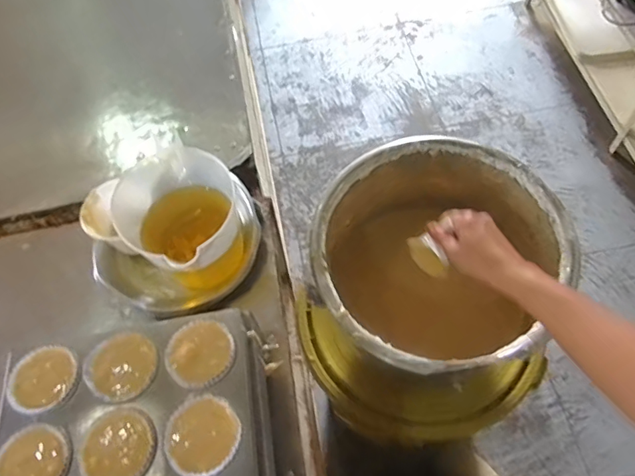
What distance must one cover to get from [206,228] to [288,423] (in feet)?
0.81

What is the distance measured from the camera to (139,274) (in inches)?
24.42

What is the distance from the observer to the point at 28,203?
69.4 cm

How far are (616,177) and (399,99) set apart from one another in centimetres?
81.2

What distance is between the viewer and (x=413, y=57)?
2.04m

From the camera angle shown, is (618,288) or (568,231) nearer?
(568,231)

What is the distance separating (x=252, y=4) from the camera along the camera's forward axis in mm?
2292

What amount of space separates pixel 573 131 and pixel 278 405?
1673 millimetres

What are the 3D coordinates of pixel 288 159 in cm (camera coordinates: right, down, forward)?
(-10.6, -28.8, 179.7)

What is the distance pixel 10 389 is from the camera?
479 mm

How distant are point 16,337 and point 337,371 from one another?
491 millimetres

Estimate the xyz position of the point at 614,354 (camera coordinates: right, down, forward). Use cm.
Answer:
(26.1, 10.2, 43.0)

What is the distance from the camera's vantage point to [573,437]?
4.159ft

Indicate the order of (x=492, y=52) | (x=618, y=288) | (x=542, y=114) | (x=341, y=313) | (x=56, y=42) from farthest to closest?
1. (x=492, y=52)
2. (x=542, y=114)
3. (x=618, y=288)
4. (x=56, y=42)
5. (x=341, y=313)

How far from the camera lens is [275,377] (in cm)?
55.2

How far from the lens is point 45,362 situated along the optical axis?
486mm

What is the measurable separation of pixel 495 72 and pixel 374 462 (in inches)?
61.08

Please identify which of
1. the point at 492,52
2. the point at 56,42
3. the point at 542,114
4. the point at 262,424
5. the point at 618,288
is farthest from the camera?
the point at 492,52

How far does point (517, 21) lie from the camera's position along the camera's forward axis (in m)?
2.09

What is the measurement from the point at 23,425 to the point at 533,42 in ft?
7.21

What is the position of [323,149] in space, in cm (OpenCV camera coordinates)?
(2.4, -33.0, 183.9)

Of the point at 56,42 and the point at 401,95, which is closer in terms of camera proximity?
the point at 56,42

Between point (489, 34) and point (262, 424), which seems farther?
point (489, 34)
